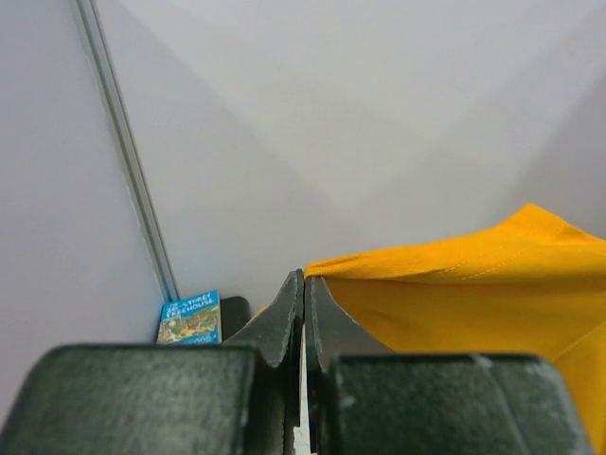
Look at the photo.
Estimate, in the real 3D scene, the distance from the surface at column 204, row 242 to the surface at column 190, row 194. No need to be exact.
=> 0.12 m
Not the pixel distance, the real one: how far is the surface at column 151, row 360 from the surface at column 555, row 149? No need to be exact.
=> 1.02 m
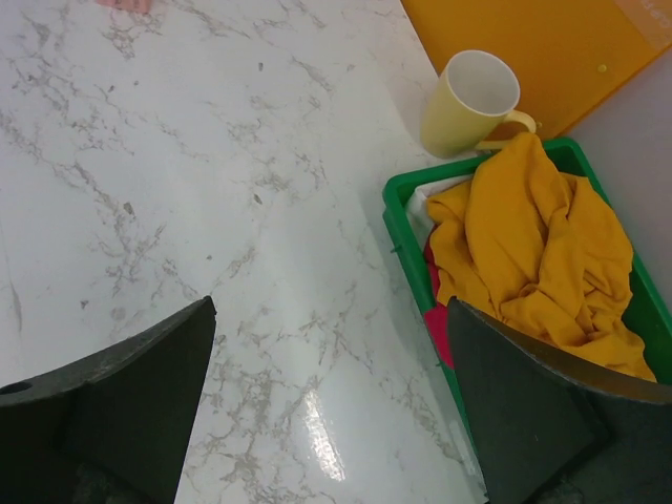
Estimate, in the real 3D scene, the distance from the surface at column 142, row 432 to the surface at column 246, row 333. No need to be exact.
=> 0.30 m
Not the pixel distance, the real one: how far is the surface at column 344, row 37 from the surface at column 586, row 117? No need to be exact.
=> 0.30 m
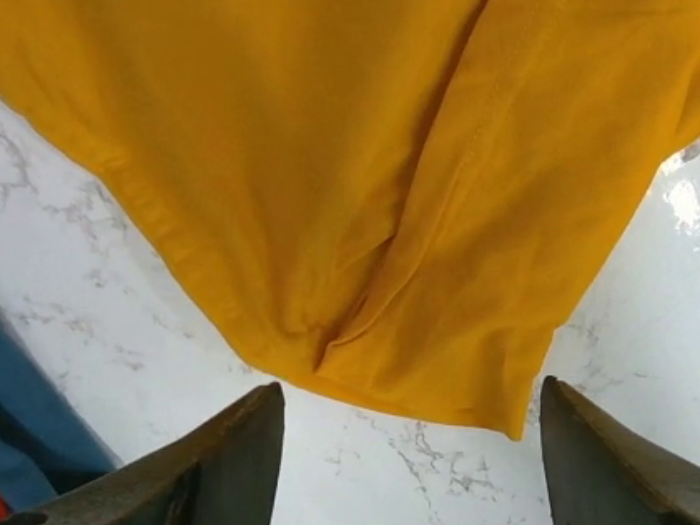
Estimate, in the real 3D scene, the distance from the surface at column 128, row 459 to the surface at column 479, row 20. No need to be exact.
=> 0.20 m
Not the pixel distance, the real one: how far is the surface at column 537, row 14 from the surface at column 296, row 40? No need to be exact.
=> 0.07 m
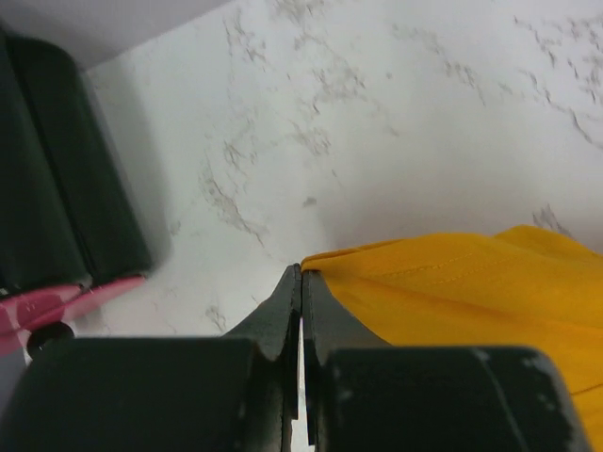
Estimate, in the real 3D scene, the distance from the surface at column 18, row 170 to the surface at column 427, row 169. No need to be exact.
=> 0.25 m
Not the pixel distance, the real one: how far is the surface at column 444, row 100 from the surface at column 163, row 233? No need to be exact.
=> 0.23 m
